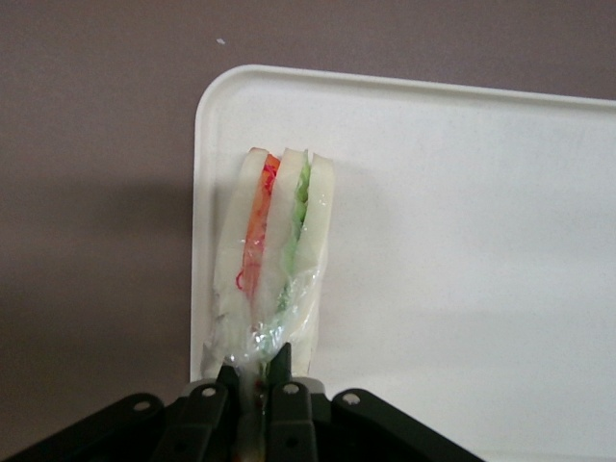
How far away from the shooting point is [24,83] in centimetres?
22.0

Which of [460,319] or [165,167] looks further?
[460,319]

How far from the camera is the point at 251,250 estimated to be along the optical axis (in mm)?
146

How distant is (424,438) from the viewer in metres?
0.094

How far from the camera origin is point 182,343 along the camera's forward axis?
0.256 m

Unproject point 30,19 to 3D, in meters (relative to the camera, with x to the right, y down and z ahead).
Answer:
(-0.160, -0.123, 0.213)

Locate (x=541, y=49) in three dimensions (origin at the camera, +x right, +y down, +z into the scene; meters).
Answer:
(0.139, -0.112, 0.223)

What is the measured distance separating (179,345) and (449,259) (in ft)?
0.628

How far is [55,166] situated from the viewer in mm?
229

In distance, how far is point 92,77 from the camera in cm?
22.0

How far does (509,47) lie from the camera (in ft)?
0.729

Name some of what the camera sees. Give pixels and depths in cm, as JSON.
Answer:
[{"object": "cream tray", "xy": [461, 241], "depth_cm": 24.4}, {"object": "sandwich", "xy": [280, 251], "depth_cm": 14.5}]

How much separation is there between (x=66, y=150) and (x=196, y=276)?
11.0 centimetres

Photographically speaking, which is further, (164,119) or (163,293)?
(163,293)

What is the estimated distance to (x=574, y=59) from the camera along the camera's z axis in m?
0.225

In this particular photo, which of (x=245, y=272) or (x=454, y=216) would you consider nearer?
(x=245, y=272)

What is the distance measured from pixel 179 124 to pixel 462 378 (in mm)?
256

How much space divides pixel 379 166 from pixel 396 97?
0.042 m
